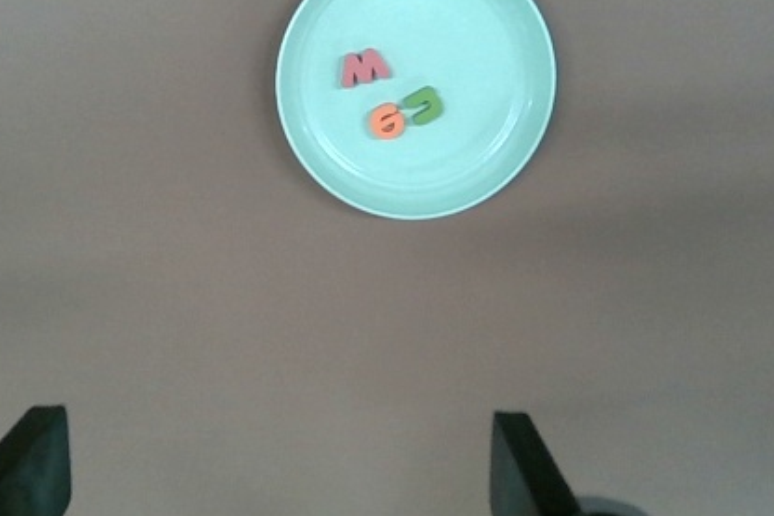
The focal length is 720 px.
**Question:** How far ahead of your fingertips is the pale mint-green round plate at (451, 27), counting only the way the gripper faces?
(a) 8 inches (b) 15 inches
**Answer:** b

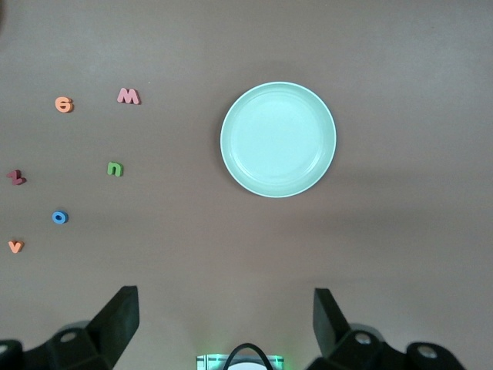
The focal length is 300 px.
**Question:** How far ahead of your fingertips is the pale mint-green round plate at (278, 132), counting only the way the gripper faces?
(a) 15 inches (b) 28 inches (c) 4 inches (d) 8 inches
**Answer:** a

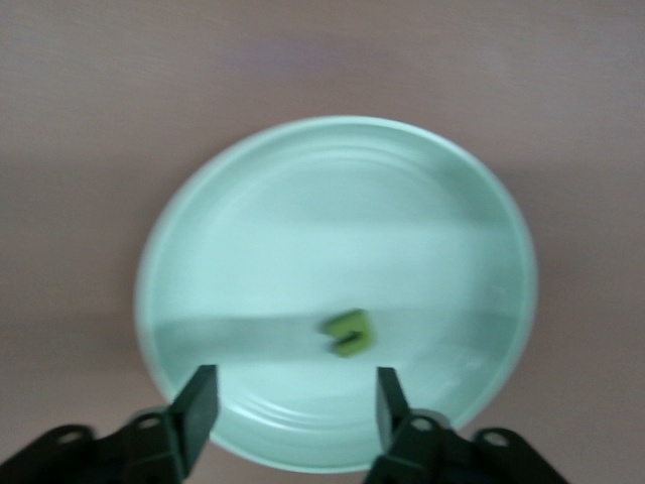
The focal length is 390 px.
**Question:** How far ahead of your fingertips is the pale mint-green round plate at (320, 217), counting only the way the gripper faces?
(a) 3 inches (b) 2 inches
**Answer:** b

